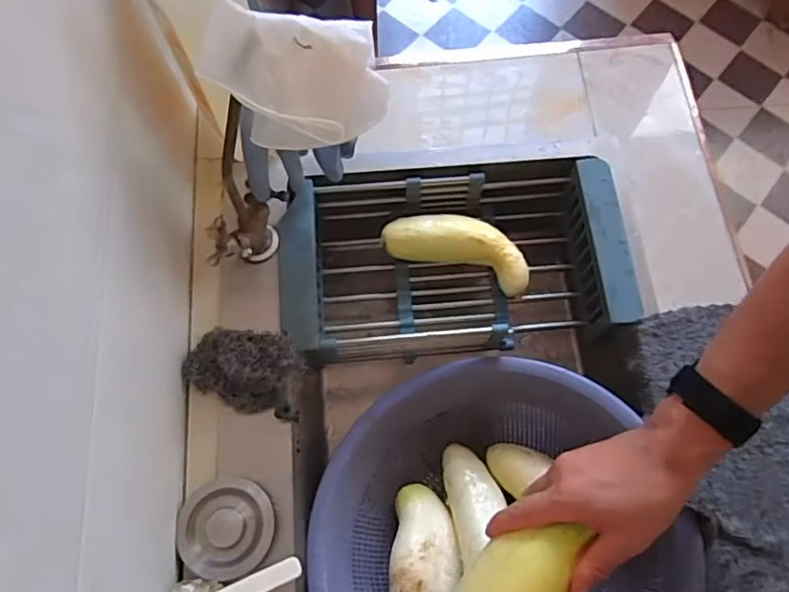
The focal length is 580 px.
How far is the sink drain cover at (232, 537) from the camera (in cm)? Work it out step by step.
Endpoints: (225, 478), (225, 584)
Actual size ≈ 9.2 cm
Size in pixels = 584 - 478 = 106 px
Depth = focal length * actual size / size in pixels = 580 * 9.2 / 106 = 50.3 cm
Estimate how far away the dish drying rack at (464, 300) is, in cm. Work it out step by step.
Endpoints: (278, 273), (631, 248)
Actual size ≈ 40.1 cm
Size in pixels = sqrt((631 - 278)^2 + (273 - 248)^2) = 354 px
Depth = focal length * actual size / size in pixels = 580 * 40.1 / 354 = 65.7 cm
